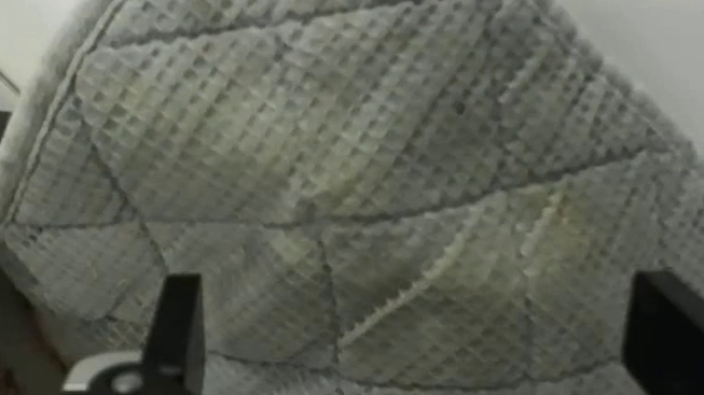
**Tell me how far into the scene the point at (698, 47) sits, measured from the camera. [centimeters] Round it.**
22 centimeters.

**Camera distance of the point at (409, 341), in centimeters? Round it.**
19 centimeters.

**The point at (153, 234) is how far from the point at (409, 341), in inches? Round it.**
3 inches.

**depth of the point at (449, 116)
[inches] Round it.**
7 inches.

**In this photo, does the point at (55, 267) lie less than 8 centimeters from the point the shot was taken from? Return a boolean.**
False

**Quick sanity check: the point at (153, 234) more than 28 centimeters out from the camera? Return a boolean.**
False

